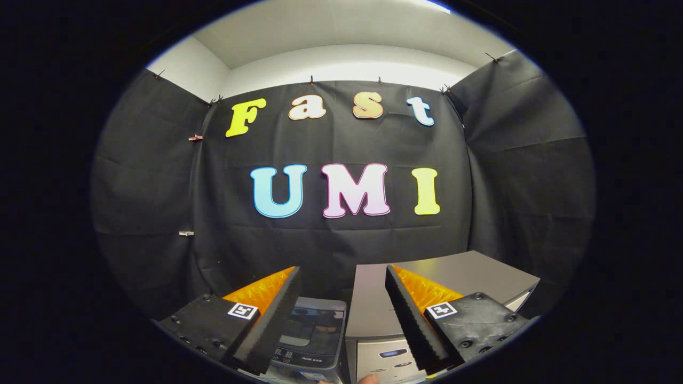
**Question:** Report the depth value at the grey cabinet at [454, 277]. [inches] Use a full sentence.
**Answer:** The camera sees the grey cabinet at [454, 277] at a depth of 11.1 inches.

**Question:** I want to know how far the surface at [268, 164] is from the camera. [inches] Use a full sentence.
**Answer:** The depth of the surface at [268, 164] is 34.7 inches.

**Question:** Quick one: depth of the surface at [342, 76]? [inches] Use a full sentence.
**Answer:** By my estimate, the surface at [342, 76] is 38.4 inches from the camera.

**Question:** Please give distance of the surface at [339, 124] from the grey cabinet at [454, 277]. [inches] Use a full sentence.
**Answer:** distance from the surface at [339, 124] to the grey cabinet at [454, 277] is roughly 38.3 inches

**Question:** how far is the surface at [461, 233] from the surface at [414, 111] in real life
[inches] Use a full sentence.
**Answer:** The surface at [461, 233] lies at a distance from the surface at [414, 111] of about 35.5 inches.

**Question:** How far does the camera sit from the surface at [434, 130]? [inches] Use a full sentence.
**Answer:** The surface at [434, 130] lies at roughly 36.0 inches from the camera.

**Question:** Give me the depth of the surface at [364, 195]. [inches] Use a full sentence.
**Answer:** The z-distance from the camera to the surface at [364, 195] is 34.8 inches.

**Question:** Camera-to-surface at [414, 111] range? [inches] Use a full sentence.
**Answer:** The range from the camera to the surface at [414, 111] is 36.5 inches.

